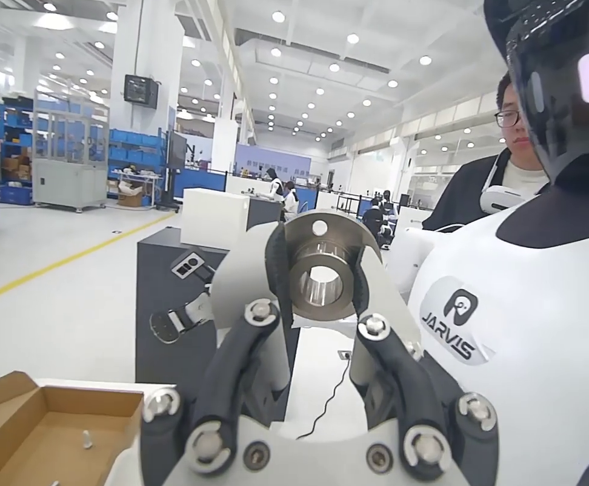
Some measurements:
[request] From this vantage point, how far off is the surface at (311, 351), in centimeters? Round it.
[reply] approximately 225 cm
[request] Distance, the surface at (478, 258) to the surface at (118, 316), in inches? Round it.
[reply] approximately 106 in
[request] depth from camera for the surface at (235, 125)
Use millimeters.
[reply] approximately 7465 mm
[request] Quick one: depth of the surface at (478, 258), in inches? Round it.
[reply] approximately 11 in
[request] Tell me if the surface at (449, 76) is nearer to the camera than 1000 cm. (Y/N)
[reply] Y
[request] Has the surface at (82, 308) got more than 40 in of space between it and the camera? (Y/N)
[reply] Y
